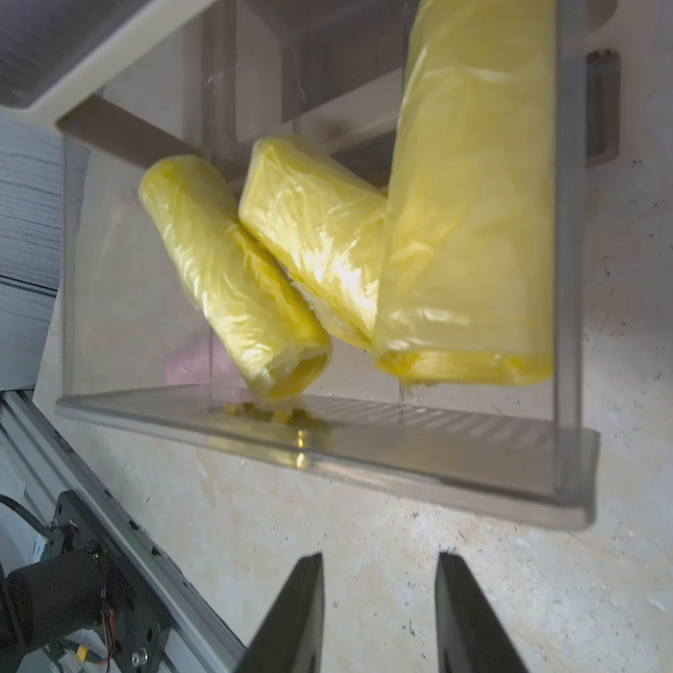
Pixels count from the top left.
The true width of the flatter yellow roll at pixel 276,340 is 3.1 cm.
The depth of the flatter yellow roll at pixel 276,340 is 13.7 cm.
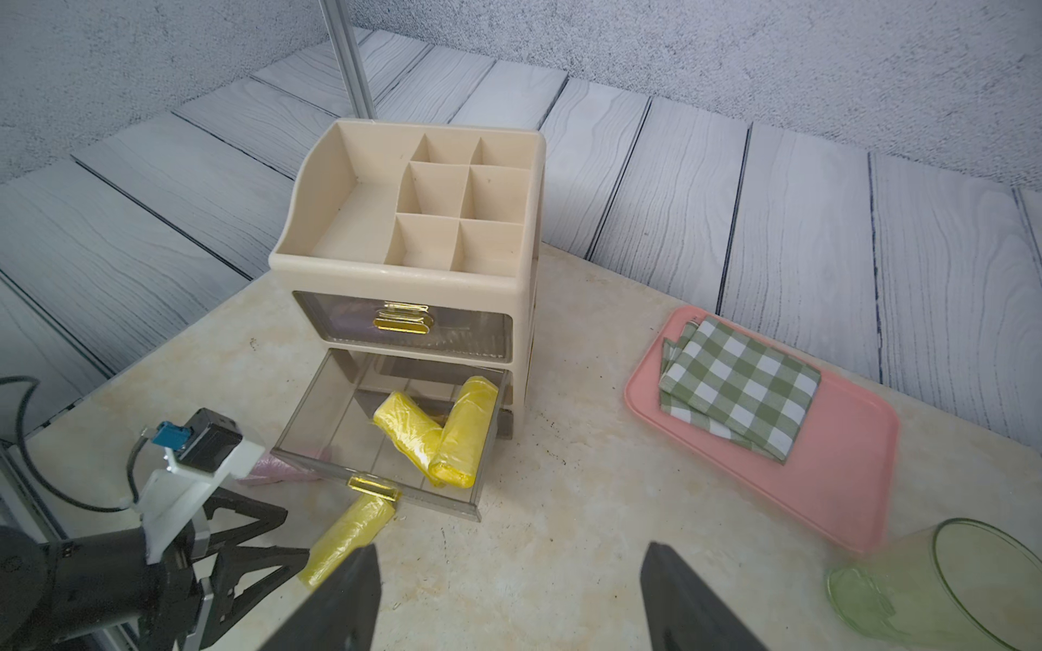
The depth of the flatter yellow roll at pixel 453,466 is 31.3 cm.
